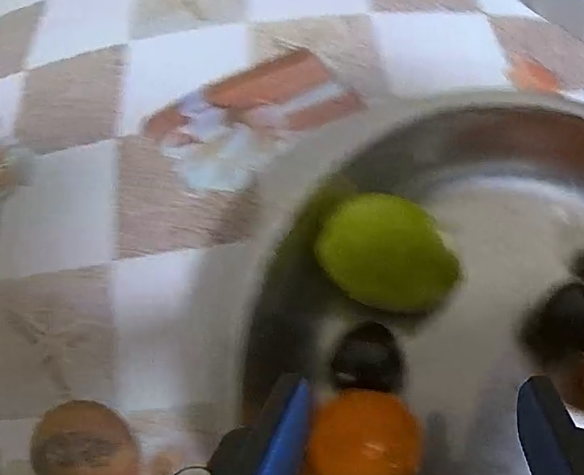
**Question:** What's the z-distance of the point at (92,383) from the camera?
**Answer:** Approximately 0.186 meters.

**Question:** Estimate the camera's range to the point at (509,14).
**Answer:** Approximately 0.252 meters.

**Question:** how far is it the point at (136,460) to the point at (264,145)
**Answer:** Approximately 0.143 meters.

**Question:** Estimate how far from the lens the point at (255,78) is.
**Answer:** Approximately 0.236 meters.

**Question:** Looking at this photo, what's the depth of the point at (264,145)?
**Answer:** Approximately 0.221 meters.

**Question:** How far away does the point at (89,377) sit from the point where this was shot?
**Answer:** Approximately 0.187 meters.

**Question:** From where this photo was taken, how far away is the point at (136,460)?
**Answer:** Approximately 0.174 meters.

**Question:** is the point at (397,343) further away than 0.08 meters from cam
Reply YES or NO.
**Answer:** YES.

